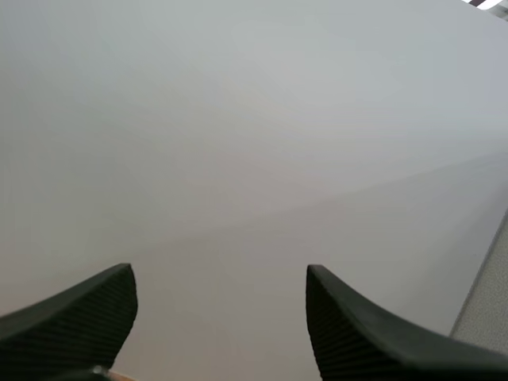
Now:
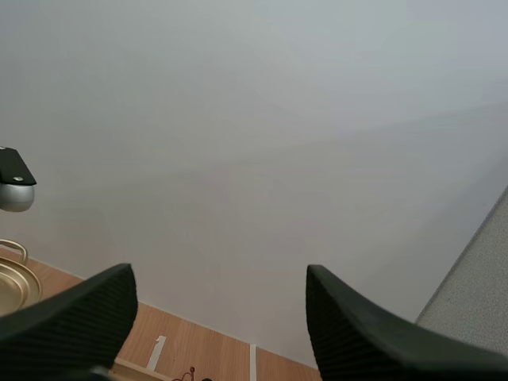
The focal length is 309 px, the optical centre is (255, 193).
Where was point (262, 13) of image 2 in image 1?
[245, 96]
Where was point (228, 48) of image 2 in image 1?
[216, 127]
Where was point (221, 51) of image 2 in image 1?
[209, 130]
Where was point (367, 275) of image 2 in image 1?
hidden
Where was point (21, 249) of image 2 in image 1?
hidden
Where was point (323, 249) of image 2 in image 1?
hidden
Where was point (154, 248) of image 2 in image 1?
[149, 322]
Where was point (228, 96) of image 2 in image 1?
[218, 169]
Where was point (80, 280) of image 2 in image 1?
hidden
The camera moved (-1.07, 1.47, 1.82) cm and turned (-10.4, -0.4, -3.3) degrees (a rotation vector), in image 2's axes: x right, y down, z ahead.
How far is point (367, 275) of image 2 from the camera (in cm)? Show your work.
Match in image 1: hidden, so can't triangulate
Depth ≈ 54.9 cm
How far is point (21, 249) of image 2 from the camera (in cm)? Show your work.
Match in image 1: hidden, so can't triangulate
Depth ≈ 41.4 cm
